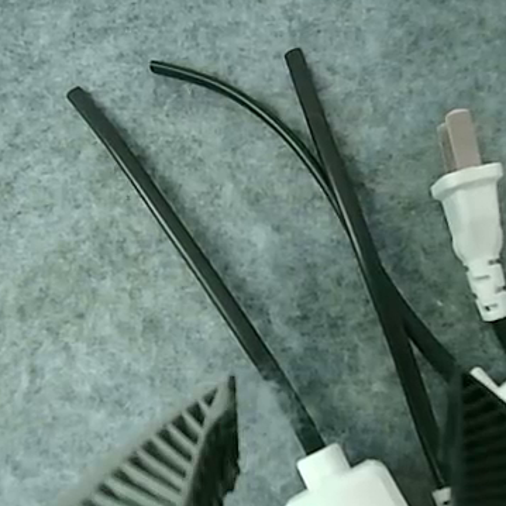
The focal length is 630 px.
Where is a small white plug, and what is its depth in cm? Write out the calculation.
Pixel: (467, 190)
Edges: (461, 110), (475, 299)
Size in pixels = √((475 - 461)² + (299 - 110)²) = 190 px
Actual size ≈ 5.2 cm
Depth = focal length × actual size / size in pixels = 630 × 5.2 / 190 = 17.2 cm
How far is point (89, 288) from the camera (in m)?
0.190
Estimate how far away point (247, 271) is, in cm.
18.6
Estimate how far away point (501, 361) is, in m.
0.175
